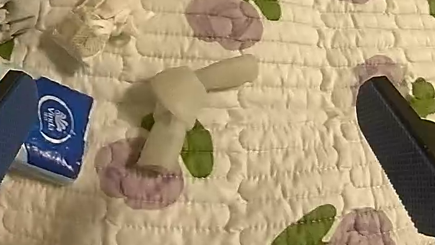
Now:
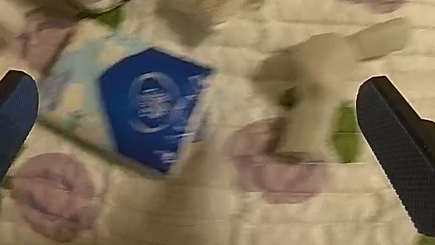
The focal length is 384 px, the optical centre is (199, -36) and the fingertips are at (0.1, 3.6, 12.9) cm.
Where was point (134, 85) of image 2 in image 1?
[40, 105]
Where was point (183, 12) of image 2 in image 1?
[61, 46]
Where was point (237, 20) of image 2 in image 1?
[103, 54]
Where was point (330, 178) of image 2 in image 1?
[185, 189]
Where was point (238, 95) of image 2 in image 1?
[106, 117]
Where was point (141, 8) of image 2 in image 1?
[28, 42]
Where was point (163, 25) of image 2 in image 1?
[44, 57]
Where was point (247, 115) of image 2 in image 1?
[113, 134]
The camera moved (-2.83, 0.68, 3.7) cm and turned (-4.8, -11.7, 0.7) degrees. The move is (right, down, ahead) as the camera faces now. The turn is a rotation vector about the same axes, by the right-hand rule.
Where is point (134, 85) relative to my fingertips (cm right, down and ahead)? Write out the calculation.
Match in image 1: (40, 105)
Lens distortion: too large to triangulate
Depth by eye ~ 15.6 cm
Right of the camera ~ -2.7 cm
Down from the camera ~ 5.1 cm
Offset = (right, down, depth) - fingertips = (-2.7, 5.1, 15.6) - (0.1, 3.6, 12.9) = (-2.8, 1.5, 2.7) cm
Between the fingers? no
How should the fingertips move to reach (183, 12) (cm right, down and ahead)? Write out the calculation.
Match in image 1: (61, 46)
Lens distortion: too large to triangulate
Depth by eye ~ 19.9 cm
Right of the camera = (x - centre x) * depth / focal length = (183 - 199) * 19.9 / 384 = -0.8 cm
Down from the camera = (y - centre y) * depth / focal length = (12 - (-36)) * 19.9 / 384 = 2.5 cm
Offset = (right, down, depth) - fingertips = (-0.8, 2.5, 19.9) - (0.1, 3.6, 12.9) = (-0.9, -1.1, 7.0) cm
Between the fingers? no
